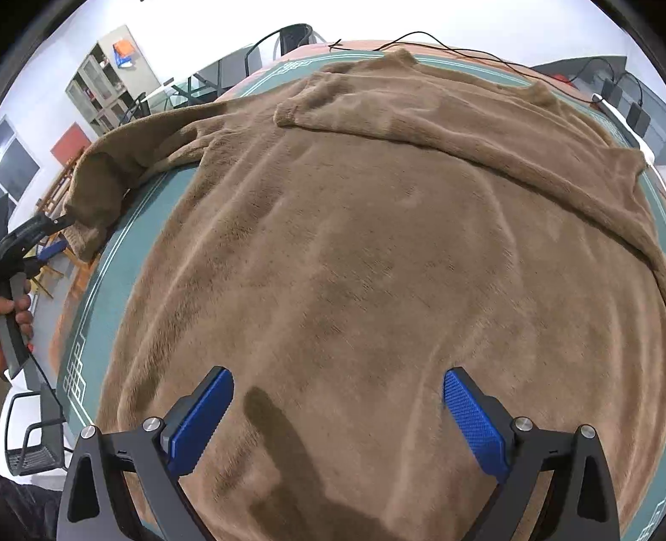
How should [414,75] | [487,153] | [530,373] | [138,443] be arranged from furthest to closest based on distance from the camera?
[414,75], [487,153], [530,373], [138,443]

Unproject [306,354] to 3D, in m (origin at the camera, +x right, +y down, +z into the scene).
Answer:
(-0.013, 0.043, 0.128)

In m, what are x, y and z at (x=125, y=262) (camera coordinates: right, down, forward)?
(-0.227, -0.015, 0.219)

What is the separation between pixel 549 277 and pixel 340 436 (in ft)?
0.495

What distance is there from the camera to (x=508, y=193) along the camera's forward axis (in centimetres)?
15.4

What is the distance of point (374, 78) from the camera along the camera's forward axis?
0.830 ft

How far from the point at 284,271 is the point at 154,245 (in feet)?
0.435

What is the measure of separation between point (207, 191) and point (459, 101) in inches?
10.14

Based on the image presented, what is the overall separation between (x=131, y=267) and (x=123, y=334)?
88mm

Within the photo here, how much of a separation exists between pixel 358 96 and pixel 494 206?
0.175 m

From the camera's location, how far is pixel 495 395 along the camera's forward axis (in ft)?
0.321

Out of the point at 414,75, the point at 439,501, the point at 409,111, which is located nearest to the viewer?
the point at 439,501

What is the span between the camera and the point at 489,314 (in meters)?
0.118

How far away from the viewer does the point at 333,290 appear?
14.2cm

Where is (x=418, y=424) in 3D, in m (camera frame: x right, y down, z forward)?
(0.039, 0.070, 0.099)

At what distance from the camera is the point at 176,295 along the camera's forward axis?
0.159 metres

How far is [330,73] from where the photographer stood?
257 mm

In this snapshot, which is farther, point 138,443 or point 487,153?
point 487,153

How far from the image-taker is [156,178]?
0.290 metres

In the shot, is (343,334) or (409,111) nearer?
(343,334)

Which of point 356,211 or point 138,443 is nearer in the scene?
point 138,443

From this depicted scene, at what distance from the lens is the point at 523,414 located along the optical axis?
89 mm

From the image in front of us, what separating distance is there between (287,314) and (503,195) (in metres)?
0.167
